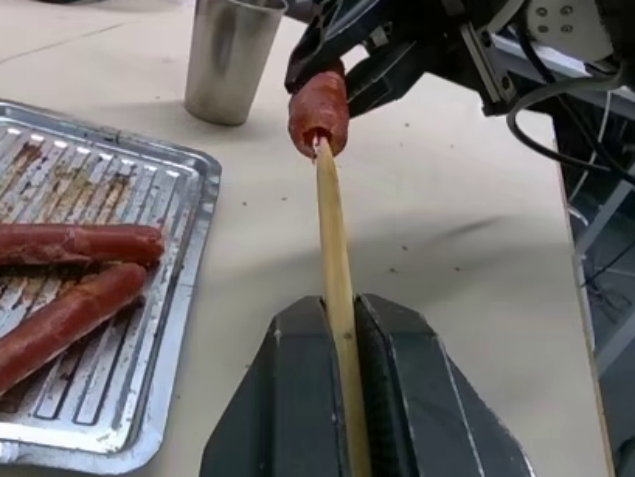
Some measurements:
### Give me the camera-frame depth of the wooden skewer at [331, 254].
~0.106 meters

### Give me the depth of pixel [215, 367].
~0.244 meters

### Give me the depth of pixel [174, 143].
~0.393 meters

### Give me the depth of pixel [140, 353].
~0.227 meters

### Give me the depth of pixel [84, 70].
~0.445 meters

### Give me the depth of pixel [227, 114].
~0.437 meters

